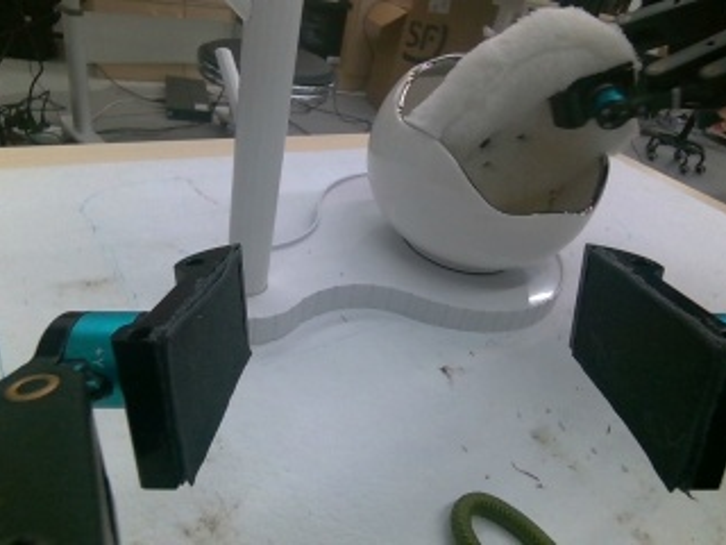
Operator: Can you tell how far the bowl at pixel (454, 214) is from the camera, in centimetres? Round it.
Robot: The depth is 25 cm.
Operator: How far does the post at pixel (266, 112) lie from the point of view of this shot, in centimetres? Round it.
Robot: Depth: 19 cm.
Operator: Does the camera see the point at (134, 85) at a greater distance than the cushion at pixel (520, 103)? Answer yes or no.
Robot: Yes
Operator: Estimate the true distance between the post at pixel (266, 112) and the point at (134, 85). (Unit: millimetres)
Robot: Just about 2503 mm.
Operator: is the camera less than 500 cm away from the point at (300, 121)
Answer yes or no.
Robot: Yes
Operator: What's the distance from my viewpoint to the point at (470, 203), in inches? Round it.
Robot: 9 in or so.
